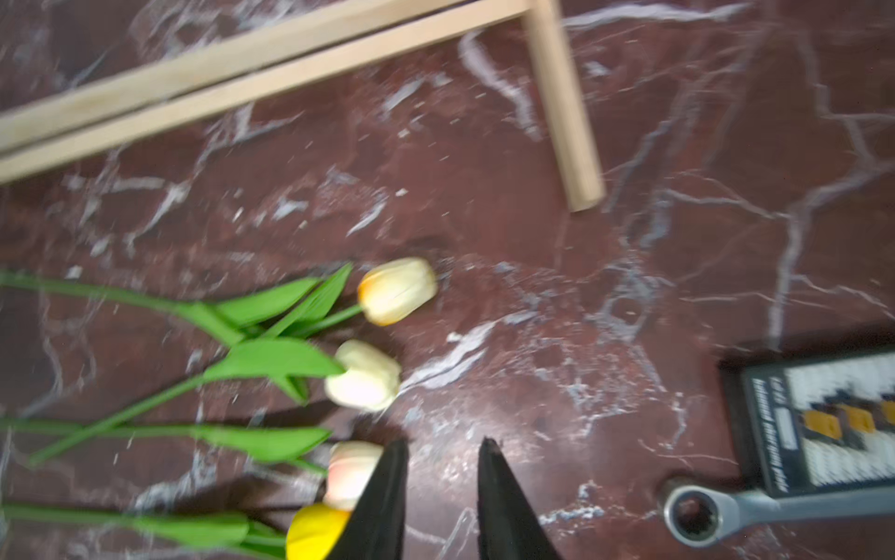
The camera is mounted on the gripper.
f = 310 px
If you measured straight from the stem near <88, 432> to the yellow flower near <399, 284> with a ruler, what would you get (metres)? No need to be exact.
0.27

Can you tell whether the yellow flower near <399, 284> is broader than 0.07 m? Yes or no?
no

Need to know how long the yellow flower near <399, 284> is before moving on. Answer in metres. No need to be exact.
0.05

